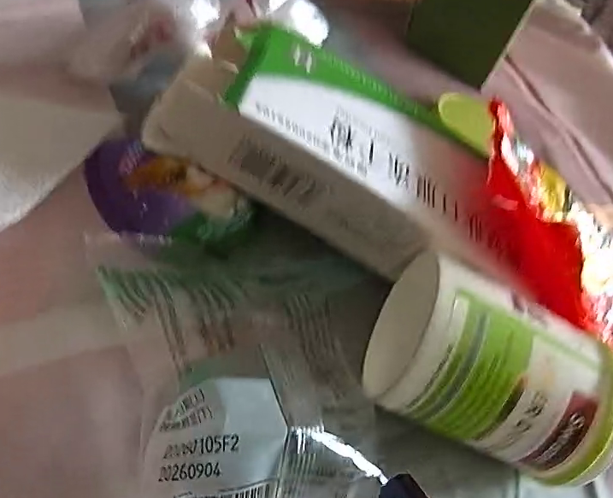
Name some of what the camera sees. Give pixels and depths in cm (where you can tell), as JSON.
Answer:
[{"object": "white bottle", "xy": [504, 374], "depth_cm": 14.1}, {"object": "long green-white carton", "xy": [308, 161], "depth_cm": 15.4}, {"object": "clear plastic wrapper", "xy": [231, 459]}, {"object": "red foil bag", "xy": [590, 272]}]

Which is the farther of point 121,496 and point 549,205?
point 549,205

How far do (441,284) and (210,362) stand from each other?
0.07 m

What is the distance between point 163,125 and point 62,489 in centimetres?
11.5

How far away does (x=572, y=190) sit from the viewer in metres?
0.30

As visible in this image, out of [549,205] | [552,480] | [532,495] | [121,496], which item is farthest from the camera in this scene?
[549,205]

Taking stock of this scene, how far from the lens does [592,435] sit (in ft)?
0.47

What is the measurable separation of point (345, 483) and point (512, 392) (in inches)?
2.18

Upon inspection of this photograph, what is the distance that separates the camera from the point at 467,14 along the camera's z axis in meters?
0.29

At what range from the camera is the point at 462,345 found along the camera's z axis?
0.14 meters

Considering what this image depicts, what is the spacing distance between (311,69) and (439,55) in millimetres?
180

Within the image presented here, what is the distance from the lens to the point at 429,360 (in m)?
0.14

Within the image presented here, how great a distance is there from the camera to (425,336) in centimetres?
13.9

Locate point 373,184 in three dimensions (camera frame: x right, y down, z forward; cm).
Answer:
(2.1, -2.0, 16.0)

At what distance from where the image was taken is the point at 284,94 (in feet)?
0.53

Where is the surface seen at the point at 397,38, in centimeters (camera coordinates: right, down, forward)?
(6.6, -13.9, 32.8)

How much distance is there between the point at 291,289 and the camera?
0.18 m

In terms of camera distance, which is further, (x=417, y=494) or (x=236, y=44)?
(x=236, y=44)
